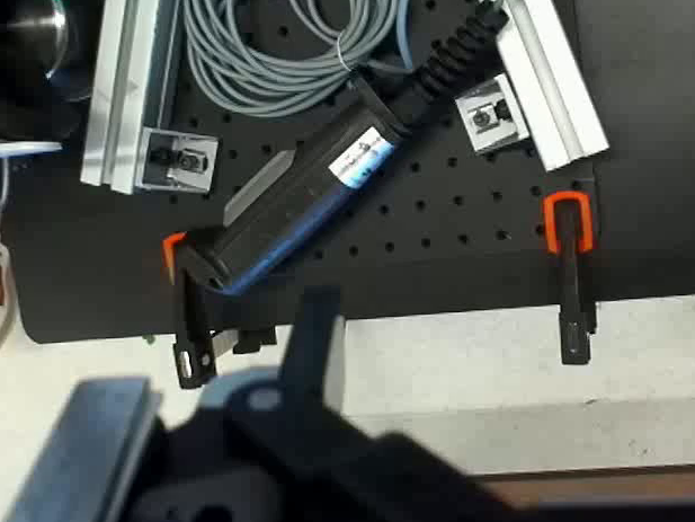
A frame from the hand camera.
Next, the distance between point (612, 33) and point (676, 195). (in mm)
About 112 millimeters, straight-line.
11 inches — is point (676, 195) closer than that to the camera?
no
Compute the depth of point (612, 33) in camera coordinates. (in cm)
Estimated at 50.7 centimeters.
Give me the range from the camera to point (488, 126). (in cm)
I'd say 52.5 centimeters.
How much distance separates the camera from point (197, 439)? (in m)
I'd say 0.116 meters.
